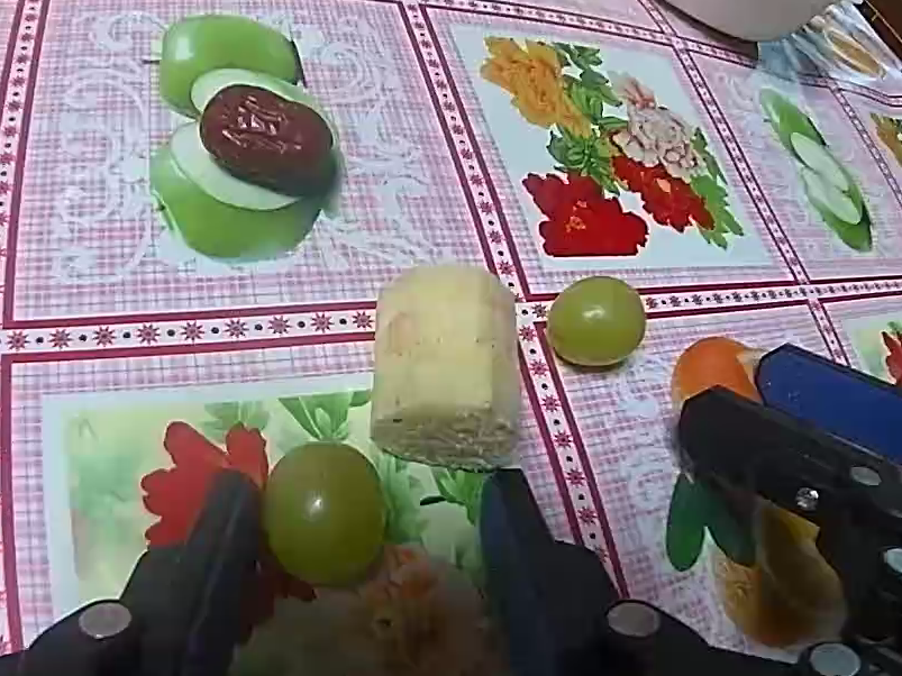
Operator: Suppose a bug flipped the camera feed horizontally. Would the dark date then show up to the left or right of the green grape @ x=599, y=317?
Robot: Right
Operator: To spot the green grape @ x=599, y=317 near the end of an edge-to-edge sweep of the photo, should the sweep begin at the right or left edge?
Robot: Left
